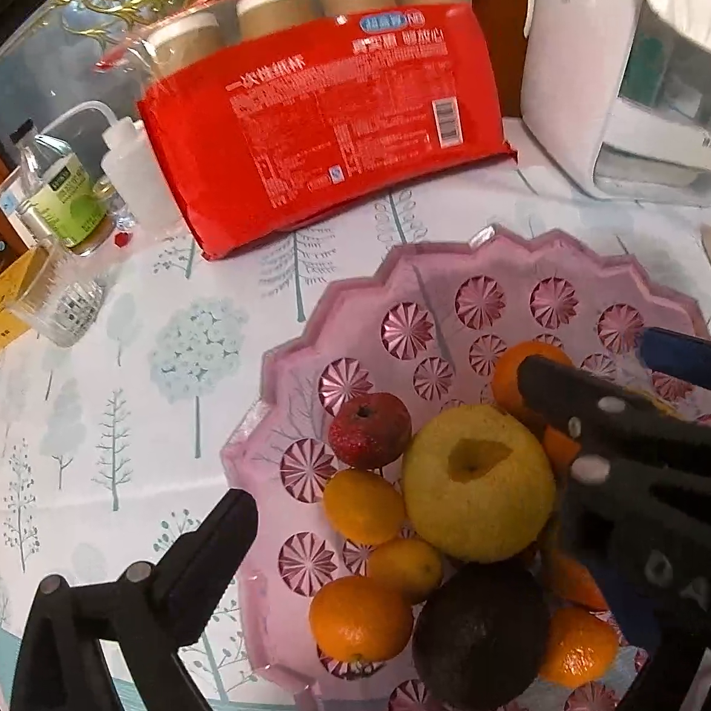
Question: If a label said the small red apple at pixel (368, 429) is longer than the yellow apple at pixel (475, 487), would the label be inaccurate?
Answer: yes

Question: For someone standing in front of the camera and facing it, is the dark avocado to their right or left?
Answer: left

Question: Would moving the yellow apple at pixel (475, 487) rightward in the camera view bring it horizontally closer to the small red apple at pixel (368, 429)?
Answer: no

Question: Held up at the same distance, which would hide a larger area of the wall behind it, the yellow apple at pixel (475, 487) or the small red apple at pixel (368, 429)?
Answer: the yellow apple

Question: A puck slides from the dark avocado horizontally toward the right border of the image. Will it go over the image's central vertical line?
Answer: no

Question: From the camera's view, is the claim 'the small red apple at pixel (368, 429) is not left of the yellow apple at pixel (475, 487)' mistaken?
Answer: yes

